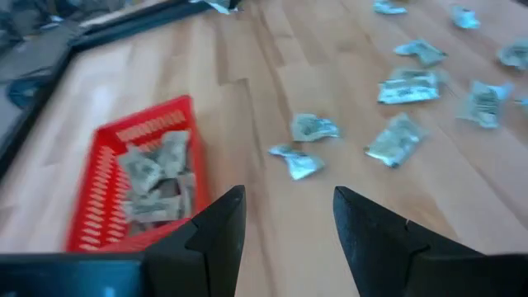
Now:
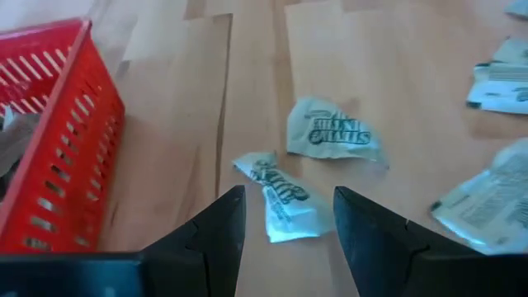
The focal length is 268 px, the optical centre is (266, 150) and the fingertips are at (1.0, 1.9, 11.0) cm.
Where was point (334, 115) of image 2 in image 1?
[314, 119]
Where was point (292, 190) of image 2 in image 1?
[299, 153]
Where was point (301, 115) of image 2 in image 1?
[297, 122]
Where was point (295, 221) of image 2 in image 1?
[303, 166]
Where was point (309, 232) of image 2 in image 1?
[311, 169]
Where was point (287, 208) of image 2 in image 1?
[298, 160]
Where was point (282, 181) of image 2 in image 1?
[294, 151]
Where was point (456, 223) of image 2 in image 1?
[376, 154]
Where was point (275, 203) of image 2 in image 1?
[292, 160]
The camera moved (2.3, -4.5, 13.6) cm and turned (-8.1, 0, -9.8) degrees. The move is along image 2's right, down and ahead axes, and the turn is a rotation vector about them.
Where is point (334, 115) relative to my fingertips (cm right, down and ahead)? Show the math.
Match in image 1: (314, 119)
Lens distortion: small
With the camera's turn undone = (314, 119) rotated by (8.1, 0, 9.8) degrees = (323, 89)
Shift in y = 89 - 115 = -26 px
Pixels from centre = 89 - 150 = -61 px
Depth = (focal length * move down - pixels from centre * move ahead) / shift = (268 * (-4.5) - (-61) * 13.6) / (-26) = (-1206 - (-829.6)) / (-26) = -376.4 / (-26) = 14.5 cm
Right of the camera = (x - centre x) * depth / focal length = (334 - 266) * 14.5 / 268 = 3.7 cm
Down from the camera = (y - centre y) * depth / focal length = (115 - 150) * 14.5 / 268 = -1.9 cm
Offset = (right, down, depth) - fingertips = (3.7, -1.9, 14.5) - (1.0, 1.9, 11.0) = (2.7, -3.8, 3.5) cm
Between the fingers? no
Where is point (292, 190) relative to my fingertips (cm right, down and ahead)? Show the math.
Match in image 1: (299, 153)
Lens distortion: small
With the camera's turn undone = (299, 153) rotated by (8.1, 0, 9.8) degrees = (301, 121)
Shift in y = 121 - 190 = -69 px
Pixels from centre = 121 - 150 = -29 px
Depth = (focal length * move down - pixels from centre * move ahead) / shift = (268 * (-4.5) - (-29) * 13.6) / (-69) = (-1206 - (-394.4)) / (-69) = -811.6 / (-69) = 11.8 cm
Right of the camera = (x - centre x) * depth / focal length = (292 - 266) * 11.8 / 268 = 1.1 cm
Down from the camera = (y - centre y) * depth / focal length = (190 - 150) * 11.8 / 268 = 1.8 cm
Offset = (right, down, depth) - fingertips = (1.1, 1.8, 11.8) - (1.0, 1.9, 11.0) = (0.1, -0.1, 0.8) cm
Between the fingers? maybe
